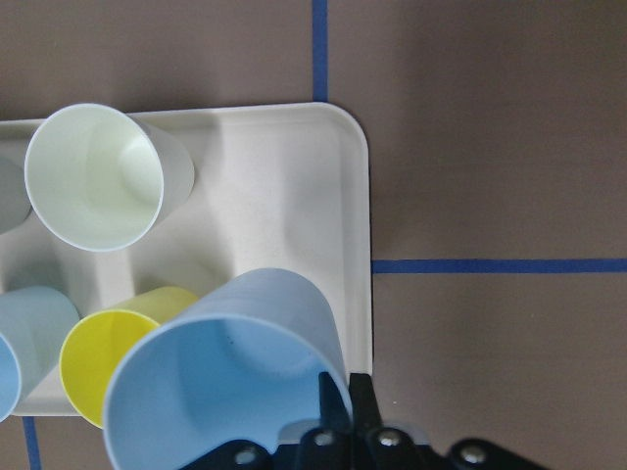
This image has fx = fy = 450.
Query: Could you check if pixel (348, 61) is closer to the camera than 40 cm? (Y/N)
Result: Y
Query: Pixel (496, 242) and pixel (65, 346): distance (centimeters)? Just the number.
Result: 28.2
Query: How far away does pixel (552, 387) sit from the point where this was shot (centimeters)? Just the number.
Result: 33.8
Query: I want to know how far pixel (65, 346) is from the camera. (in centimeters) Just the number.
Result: 25.7
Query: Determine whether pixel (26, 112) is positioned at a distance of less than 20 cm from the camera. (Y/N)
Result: N
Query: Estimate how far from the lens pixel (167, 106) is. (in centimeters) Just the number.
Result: 31.2
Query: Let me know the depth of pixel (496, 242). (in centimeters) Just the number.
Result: 31.9
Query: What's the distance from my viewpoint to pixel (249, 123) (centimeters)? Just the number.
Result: 30.9
